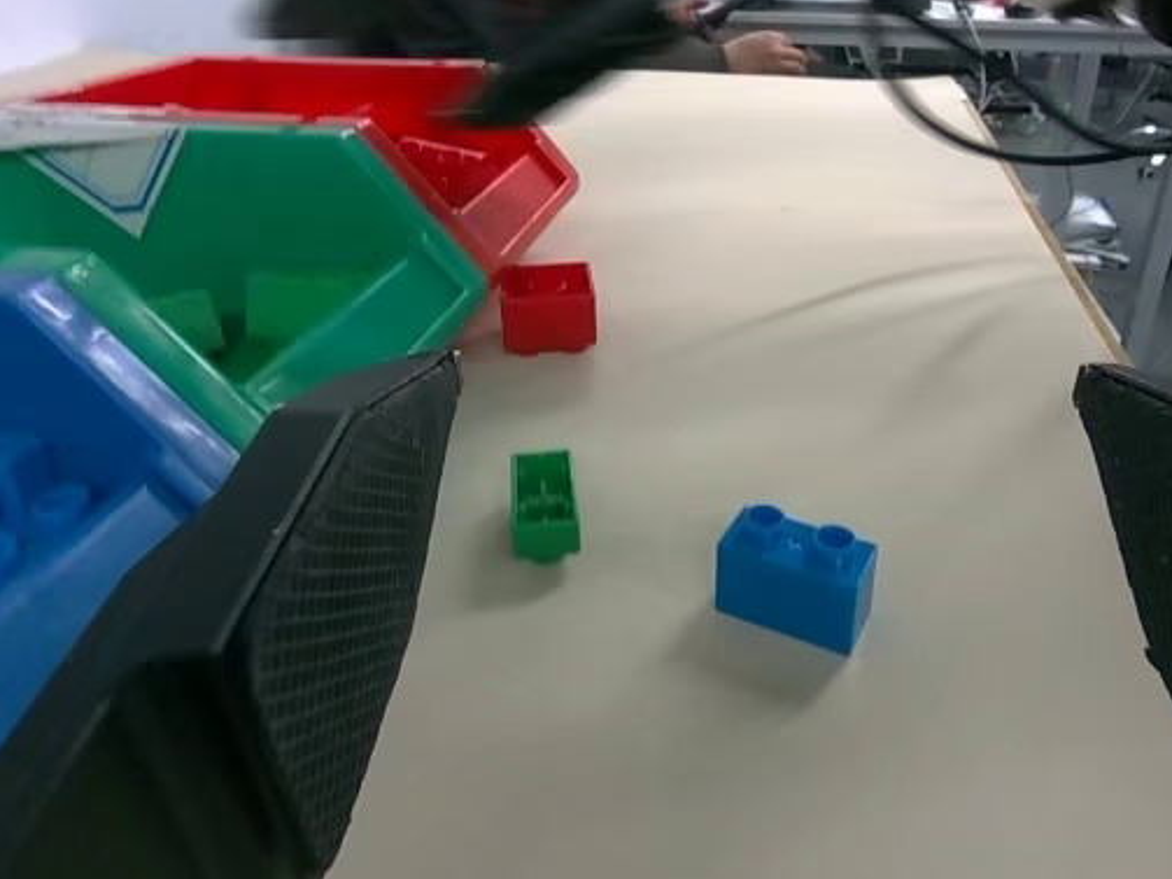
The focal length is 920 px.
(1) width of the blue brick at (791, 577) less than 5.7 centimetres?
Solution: Yep
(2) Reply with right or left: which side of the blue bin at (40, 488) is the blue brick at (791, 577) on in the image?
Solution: Right
